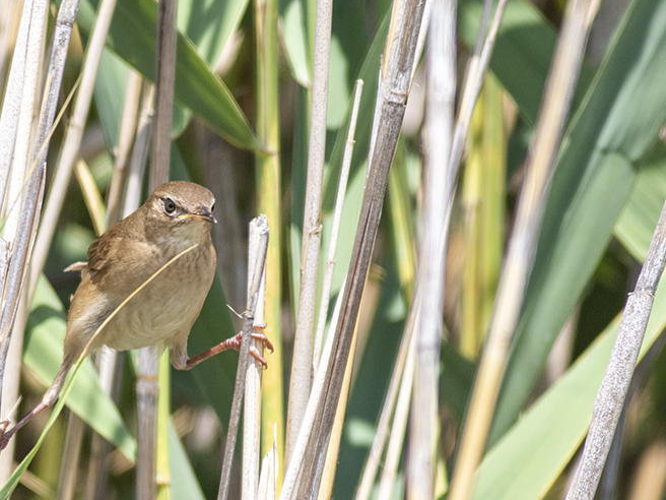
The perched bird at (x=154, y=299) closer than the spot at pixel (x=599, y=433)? No.
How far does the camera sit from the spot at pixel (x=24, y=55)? Roughly 347 millimetres from the viewpoint.
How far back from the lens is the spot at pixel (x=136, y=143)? Roughly 420 millimetres.
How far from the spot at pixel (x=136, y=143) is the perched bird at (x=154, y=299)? Best guess: 54 millimetres.
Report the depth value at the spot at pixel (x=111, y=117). The depth is 428 millimetres.
